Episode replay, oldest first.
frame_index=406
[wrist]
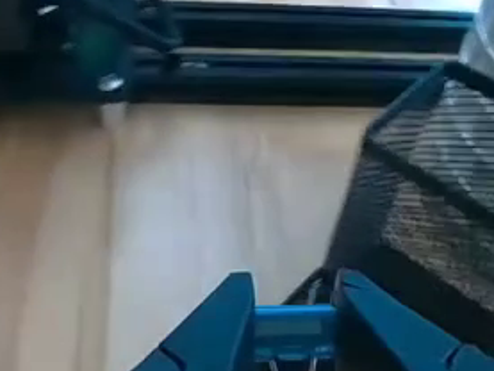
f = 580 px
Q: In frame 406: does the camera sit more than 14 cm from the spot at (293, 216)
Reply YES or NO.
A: YES
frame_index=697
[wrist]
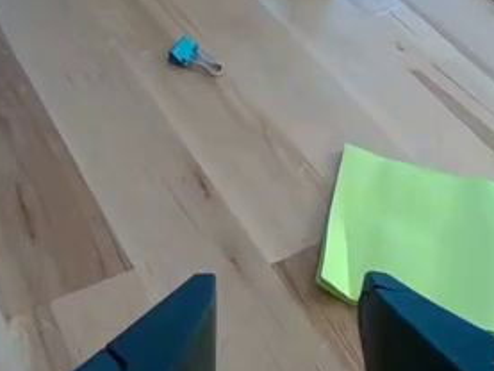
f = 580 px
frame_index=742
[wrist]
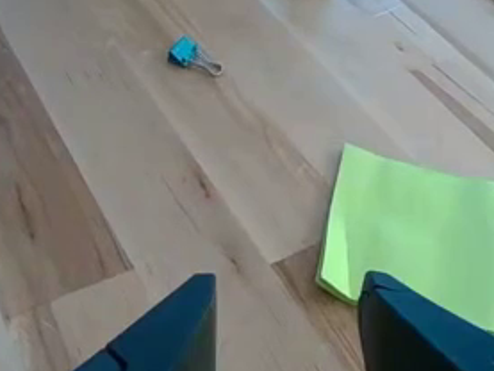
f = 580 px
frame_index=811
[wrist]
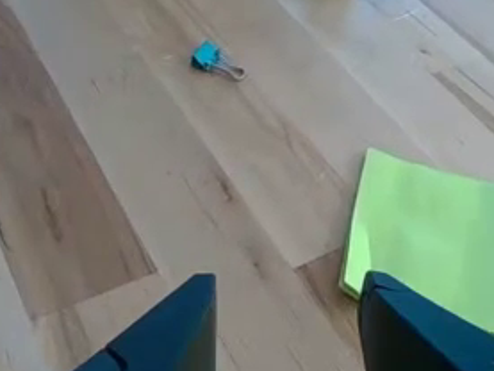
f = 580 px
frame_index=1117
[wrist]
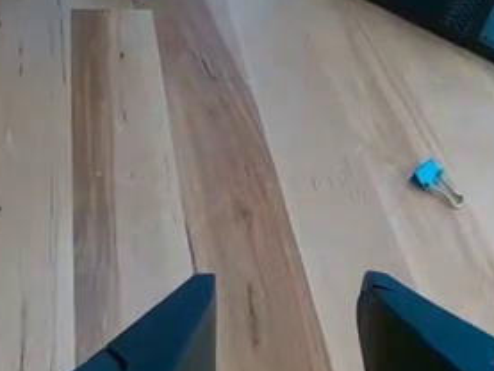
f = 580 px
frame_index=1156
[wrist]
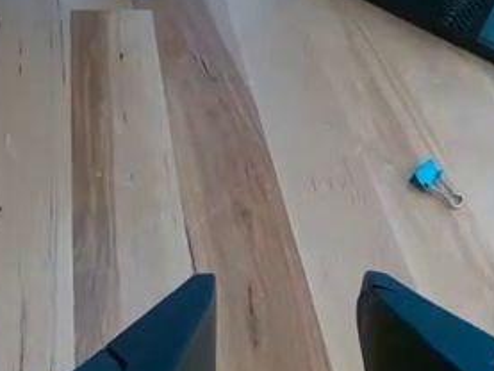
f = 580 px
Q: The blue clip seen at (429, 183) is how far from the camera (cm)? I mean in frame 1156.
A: Close to 26.4 cm.
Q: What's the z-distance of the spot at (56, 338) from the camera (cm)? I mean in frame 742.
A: 17.5 cm or so.
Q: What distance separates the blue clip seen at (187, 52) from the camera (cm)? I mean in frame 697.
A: 27.1 cm, roughly.
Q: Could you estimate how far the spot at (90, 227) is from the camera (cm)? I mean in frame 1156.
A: The depth is 22.8 cm.
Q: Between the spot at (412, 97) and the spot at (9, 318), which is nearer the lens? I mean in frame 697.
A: The spot at (9, 318) is in front.
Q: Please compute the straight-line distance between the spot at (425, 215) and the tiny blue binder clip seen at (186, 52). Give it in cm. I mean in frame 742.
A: Roughly 12.9 cm in a straight line.
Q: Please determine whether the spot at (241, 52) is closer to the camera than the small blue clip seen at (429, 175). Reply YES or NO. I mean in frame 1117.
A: NO
